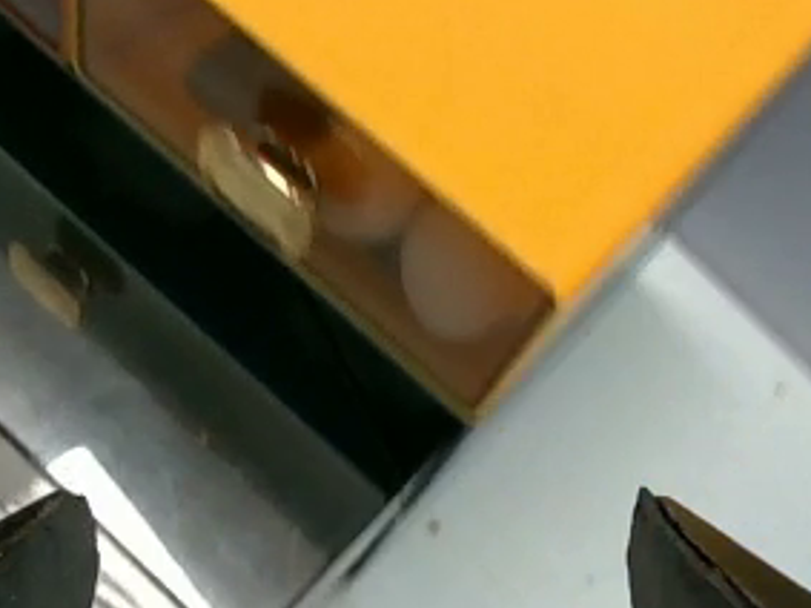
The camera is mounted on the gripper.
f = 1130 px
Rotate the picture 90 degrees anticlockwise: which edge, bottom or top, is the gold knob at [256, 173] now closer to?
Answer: bottom
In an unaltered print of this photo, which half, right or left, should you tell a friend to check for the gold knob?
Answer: left
